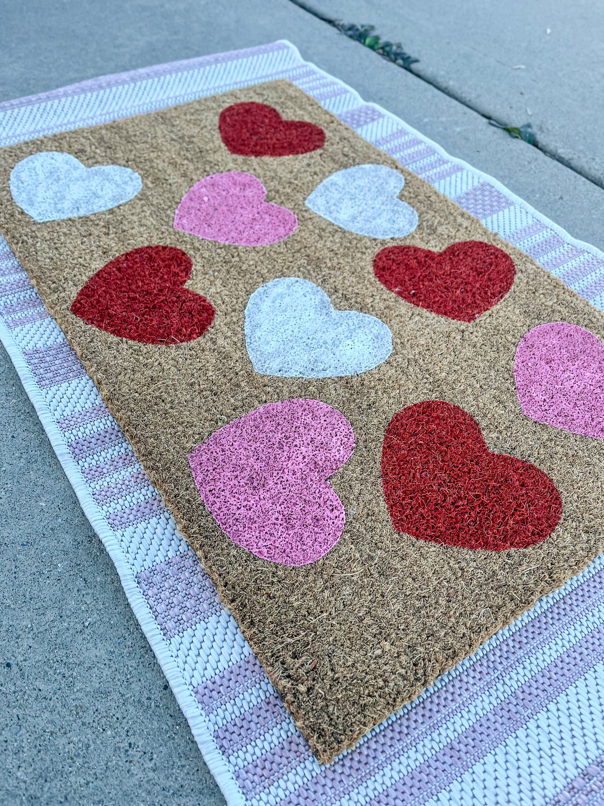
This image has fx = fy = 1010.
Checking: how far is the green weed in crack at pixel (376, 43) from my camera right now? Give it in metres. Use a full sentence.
The green weed in crack at pixel (376, 43) is at a depth of 1.333 metres.
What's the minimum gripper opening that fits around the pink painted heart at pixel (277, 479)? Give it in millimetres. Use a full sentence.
The physical width of the pink painted heart at pixel (277, 479) comes out to 118 millimetres.
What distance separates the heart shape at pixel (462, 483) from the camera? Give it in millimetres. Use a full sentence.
Relative to the camera, the heart shape at pixel (462, 483) sits at a depth of 766 millimetres.
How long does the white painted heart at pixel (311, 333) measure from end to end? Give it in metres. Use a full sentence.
Lengthwise, the white painted heart at pixel (311, 333) comes in at around 0.126 metres.
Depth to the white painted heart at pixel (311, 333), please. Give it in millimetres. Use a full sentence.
The camera sees the white painted heart at pixel (311, 333) at a depth of 870 millimetres.
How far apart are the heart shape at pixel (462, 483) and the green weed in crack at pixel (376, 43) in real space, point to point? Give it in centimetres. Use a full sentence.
In the real scene, the heart shape at pixel (462, 483) and the green weed in crack at pixel (376, 43) are separated by 77.9 centimetres, point to point.
